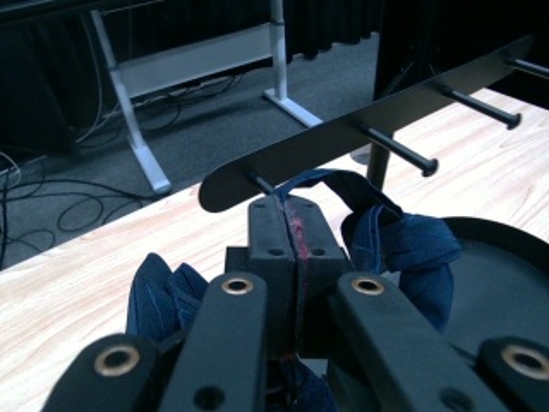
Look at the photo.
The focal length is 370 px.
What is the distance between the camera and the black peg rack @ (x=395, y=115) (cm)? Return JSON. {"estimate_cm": 19.9}
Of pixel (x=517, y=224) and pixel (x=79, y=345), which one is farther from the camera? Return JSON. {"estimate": "pixel (x=517, y=224)"}
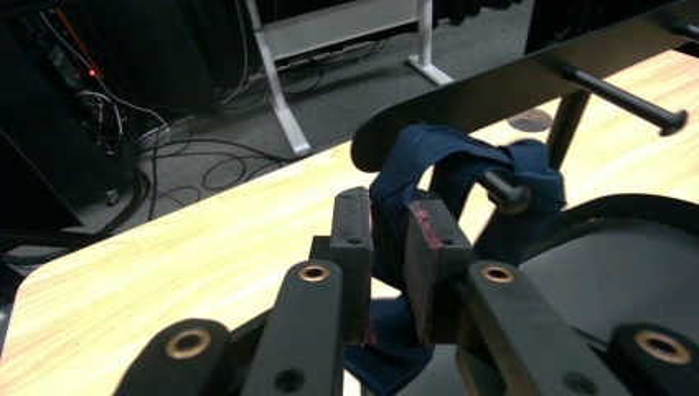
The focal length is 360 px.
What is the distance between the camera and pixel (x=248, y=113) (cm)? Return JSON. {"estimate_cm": 167.8}
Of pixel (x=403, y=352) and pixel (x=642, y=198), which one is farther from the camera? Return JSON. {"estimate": "pixel (x=642, y=198)"}
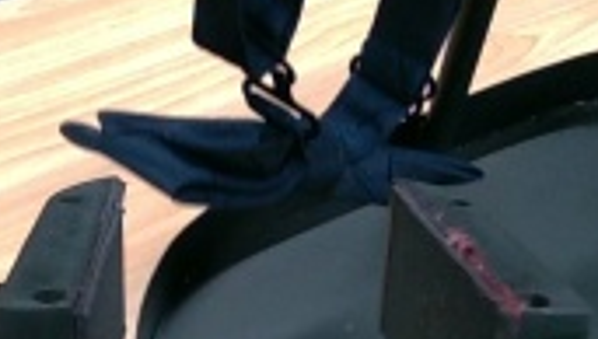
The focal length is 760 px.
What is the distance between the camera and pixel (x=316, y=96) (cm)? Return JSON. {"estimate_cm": 36.6}
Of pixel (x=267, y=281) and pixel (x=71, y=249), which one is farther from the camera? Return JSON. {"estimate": "pixel (x=267, y=281)"}
